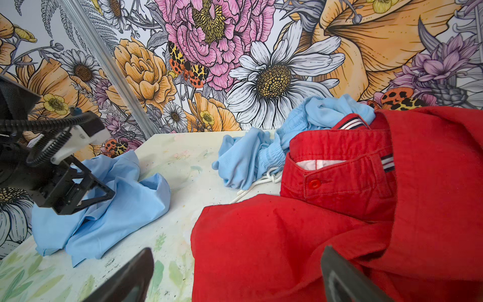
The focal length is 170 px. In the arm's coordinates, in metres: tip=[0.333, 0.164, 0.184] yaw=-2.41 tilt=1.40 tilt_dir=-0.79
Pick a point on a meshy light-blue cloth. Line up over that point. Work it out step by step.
Meshy light-blue cloth: at (249, 154)
Where the gripper would land: below the image
Offset right in the image ≈ -0.003 m
Offset up in the image ≈ 0.246 m
Image right, in the arm's axes = (cos(yaw), sin(yaw)) = (cos(-2.41), sin(-2.41)) = (-0.744, -0.668)
Image up, in the arm's axes = (-sin(yaw), cos(yaw)) = (0.668, -0.744)
Move = offset right · image right + offset up · image up = -0.003 · (-0.744, -0.668) + 0.246 · (0.668, -0.744) = (0.167, -0.181) m
Goal = tip + move = (0.333, 0.164) + (0.167, -0.181) = (0.500, -0.017) m
Length of the move = √(0.167² + (-0.181)²) = 0.246 m
Lined up to begin with (within 0.02 m)? 0.246 ≥ 0.02, so no
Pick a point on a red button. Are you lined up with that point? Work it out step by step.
Red button: at (314, 184)
Where the gripper would land: below the image
Offset right in the image ≈ 0.083 m
Offset up in the image ≈ 0.115 m
Image right, in the arm's axes = (cos(yaw), sin(yaw)) = (cos(-2.41), sin(-2.41)) = (-0.744, -0.668)
Image up, in the arm's axes = (-sin(yaw), cos(yaw)) = (0.668, -0.744)
Move = offset right · image right + offset up · image up = 0.083 · (-0.744, -0.668) + 0.115 · (0.668, -0.744) = (0.015, -0.141) m
Goal = tip + move = (0.333, 0.164) + (0.015, -0.141) = (0.348, 0.023) m
Length of the move = √(0.015² + (-0.141)²) = 0.142 m
Lined up (within 0.02 m)? 0.142 ≥ 0.02, so no
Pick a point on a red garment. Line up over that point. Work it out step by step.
Red garment: at (400, 220)
Where the gripper would land: below the image
Offset right in the image ≈ 0.134 m
Offset up in the image ≈ 0.045 m
Image right, in the arm's axes = (cos(yaw), sin(yaw)) = (cos(-2.41), sin(-2.41)) = (-0.744, -0.668)
Image up, in the arm's axes = (-sin(yaw), cos(yaw)) = (0.668, -0.744)
Move = offset right · image right + offset up · image up = 0.134 · (-0.744, -0.668) + 0.045 · (0.668, -0.744) = (-0.070, -0.123) m
Goal = tip + move = (0.333, 0.164) + (-0.070, -0.123) = (0.263, 0.041) m
Length of the move = √((-0.070)² + (-0.123)²) = 0.142 m
Lined up to begin with (within 0.02 m)? 0.142 ≥ 0.02, so no
